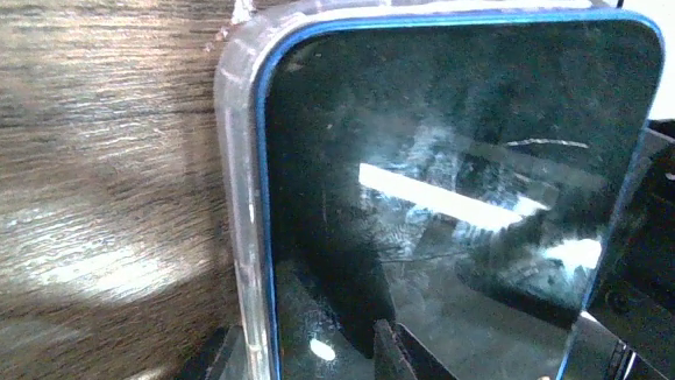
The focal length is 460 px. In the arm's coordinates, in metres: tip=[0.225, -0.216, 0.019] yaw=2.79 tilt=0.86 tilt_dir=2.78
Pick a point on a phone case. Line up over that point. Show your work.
Phone case: pixel (254, 47)
Going straight down, the gripper lands at: (310, 352)
Offset right in the image ≈ -0.004 m
Offset up in the image ≈ 0.061 m
Image right, in the arm's axes = (cos(yaw), sin(yaw)) = (cos(2.79), sin(2.79)) = (-0.939, 0.344)
Image up, in the arm's axes = (-sin(yaw), cos(yaw)) = (-0.344, -0.939)
Move = offset right × image right + offset up × image up = -0.004 × (-0.939, 0.344) + 0.061 × (-0.344, -0.939) = (-0.017, -0.059) m
Target = tip + move = (0.225, -0.216) + (-0.017, -0.059) = (0.208, -0.275) m
Length of the move = √((-0.017)² + (-0.059)²) = 0.061 m
Lined up to begin with (within 0.02 m)? 0.061 ≥ 0.02, so no
